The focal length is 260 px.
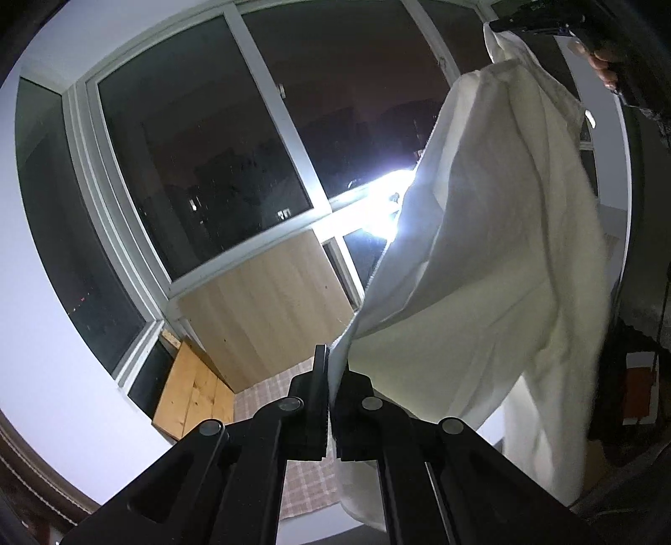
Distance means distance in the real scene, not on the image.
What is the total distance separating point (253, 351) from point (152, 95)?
979mm

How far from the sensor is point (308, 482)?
0.47 metres

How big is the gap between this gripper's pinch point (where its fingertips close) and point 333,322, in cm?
78.6

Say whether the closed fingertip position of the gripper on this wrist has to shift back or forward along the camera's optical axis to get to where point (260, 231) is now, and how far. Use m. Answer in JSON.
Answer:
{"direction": "forward", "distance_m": 0.672}

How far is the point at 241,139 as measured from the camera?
681 millimetres

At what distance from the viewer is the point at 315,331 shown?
900 mm

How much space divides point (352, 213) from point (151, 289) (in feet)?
2.45

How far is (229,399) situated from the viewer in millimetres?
785

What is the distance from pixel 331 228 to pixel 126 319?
74.2 cm

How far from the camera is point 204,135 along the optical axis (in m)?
0.65

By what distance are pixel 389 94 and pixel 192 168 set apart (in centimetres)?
72.3

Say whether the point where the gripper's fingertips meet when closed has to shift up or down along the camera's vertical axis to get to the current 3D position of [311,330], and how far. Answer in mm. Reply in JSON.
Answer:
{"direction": "down", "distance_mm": 139}

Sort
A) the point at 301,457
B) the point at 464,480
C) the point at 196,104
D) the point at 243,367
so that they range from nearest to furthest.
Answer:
the point at 464,480
the point at 301,457
the point at 196,104
the point at 243,367

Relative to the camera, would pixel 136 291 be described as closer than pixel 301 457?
No

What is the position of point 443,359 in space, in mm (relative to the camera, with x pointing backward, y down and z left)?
(-127, 43, -61)

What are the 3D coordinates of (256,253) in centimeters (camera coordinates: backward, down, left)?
(-80.0, -8.8, 24.0)

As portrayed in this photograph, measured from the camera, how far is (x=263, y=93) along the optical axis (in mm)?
643

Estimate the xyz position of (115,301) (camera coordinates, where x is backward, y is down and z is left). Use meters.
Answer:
(-0.608, 0.064, 0.687)

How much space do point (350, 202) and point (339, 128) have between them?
0.852ft

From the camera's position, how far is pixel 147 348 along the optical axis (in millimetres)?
622

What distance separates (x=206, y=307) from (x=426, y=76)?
46.90 inches

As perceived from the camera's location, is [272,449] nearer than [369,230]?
Yes

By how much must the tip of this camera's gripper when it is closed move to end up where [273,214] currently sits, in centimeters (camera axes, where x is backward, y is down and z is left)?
(-66.2, -24.7, 18.6)

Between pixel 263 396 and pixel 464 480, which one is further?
pixel 263 396

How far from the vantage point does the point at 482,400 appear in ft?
0.43

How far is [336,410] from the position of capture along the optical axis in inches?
3.05

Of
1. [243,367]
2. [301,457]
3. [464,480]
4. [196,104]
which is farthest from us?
[243,367]
